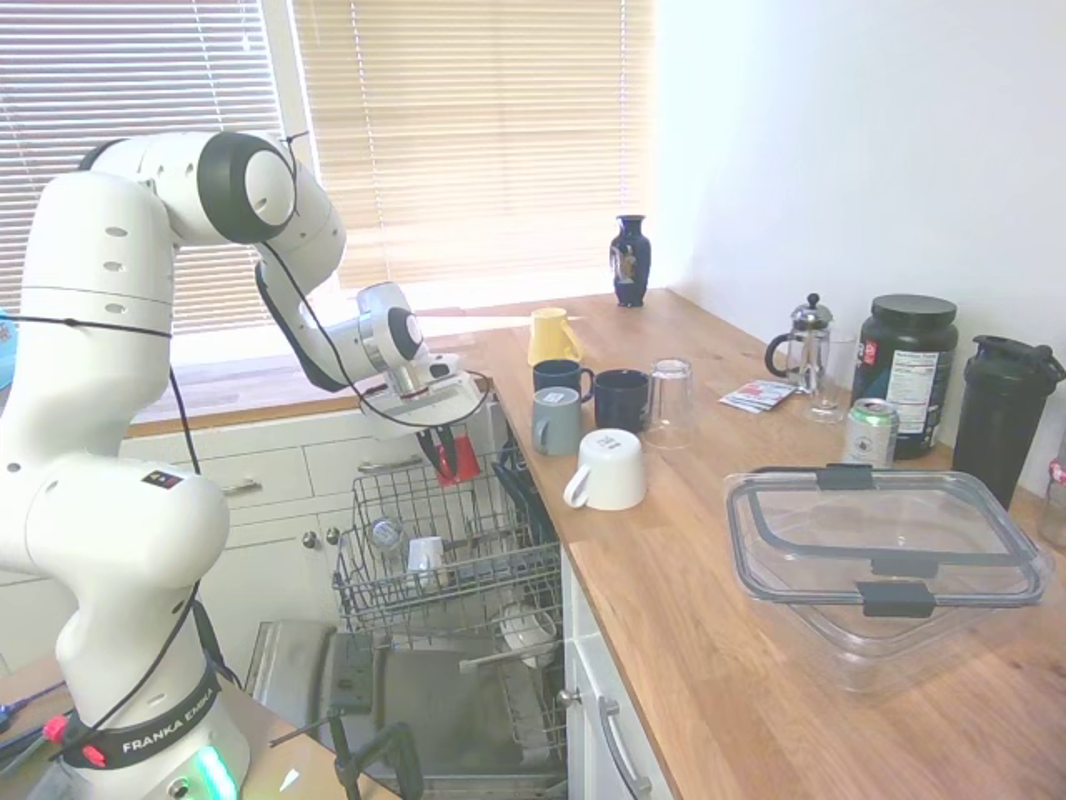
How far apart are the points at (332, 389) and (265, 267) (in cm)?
24.3
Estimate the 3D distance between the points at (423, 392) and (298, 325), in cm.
25.6
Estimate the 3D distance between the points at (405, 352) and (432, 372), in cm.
10.2
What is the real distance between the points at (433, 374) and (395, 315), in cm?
13.9
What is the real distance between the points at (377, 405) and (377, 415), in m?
0.018
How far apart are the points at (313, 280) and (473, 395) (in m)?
0.361
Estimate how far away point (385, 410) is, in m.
1.127
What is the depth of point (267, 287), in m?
0.842
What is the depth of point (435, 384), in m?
1.094
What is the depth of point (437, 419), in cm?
112.3
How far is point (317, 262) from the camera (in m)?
0.798
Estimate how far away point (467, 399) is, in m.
1.109
